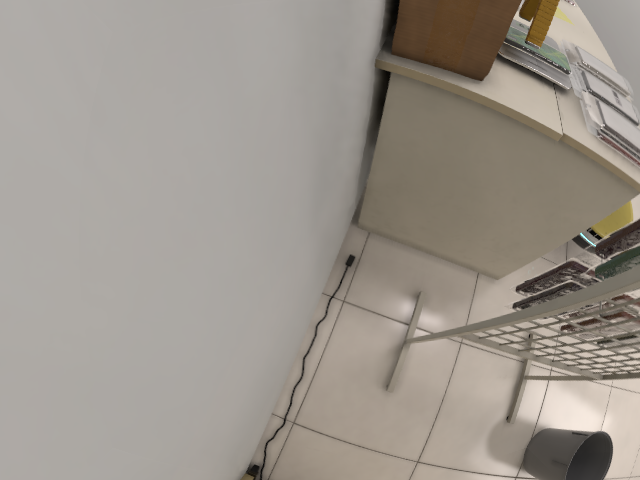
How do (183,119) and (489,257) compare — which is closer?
(183,119)

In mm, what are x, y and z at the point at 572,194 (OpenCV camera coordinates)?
(528, -95, 485)

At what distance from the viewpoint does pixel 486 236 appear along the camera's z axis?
0.777 meters

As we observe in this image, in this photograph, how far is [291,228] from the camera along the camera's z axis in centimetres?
32.4

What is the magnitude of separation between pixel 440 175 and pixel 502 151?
16.8 centimetres

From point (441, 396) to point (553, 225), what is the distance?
2.053 ft

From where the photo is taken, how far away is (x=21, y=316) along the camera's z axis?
5.6 cm

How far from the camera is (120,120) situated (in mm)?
75

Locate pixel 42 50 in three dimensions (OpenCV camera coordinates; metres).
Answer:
(-0.064, -0.043, 0.040)

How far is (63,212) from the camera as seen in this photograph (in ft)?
0.215

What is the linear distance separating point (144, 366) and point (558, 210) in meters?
0.766

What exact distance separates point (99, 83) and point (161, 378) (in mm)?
155

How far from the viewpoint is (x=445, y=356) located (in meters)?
0.902

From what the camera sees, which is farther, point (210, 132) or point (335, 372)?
point (335, 372)

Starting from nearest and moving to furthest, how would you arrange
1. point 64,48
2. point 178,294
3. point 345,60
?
point 64,48 → point 178,294 → point 345,60

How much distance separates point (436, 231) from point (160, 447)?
86.3 centimetres

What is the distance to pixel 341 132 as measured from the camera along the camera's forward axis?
1.285 feet

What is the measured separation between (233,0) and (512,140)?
1.764 ft

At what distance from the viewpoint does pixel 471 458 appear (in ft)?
2.505

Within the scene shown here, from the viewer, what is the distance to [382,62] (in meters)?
0.415

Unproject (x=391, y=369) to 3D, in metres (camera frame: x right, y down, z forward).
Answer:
(0.226, 0.410, 0.895)

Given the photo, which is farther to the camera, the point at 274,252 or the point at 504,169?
the point at 504,169

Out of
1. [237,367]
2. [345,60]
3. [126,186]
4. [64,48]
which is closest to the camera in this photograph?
[64,48]
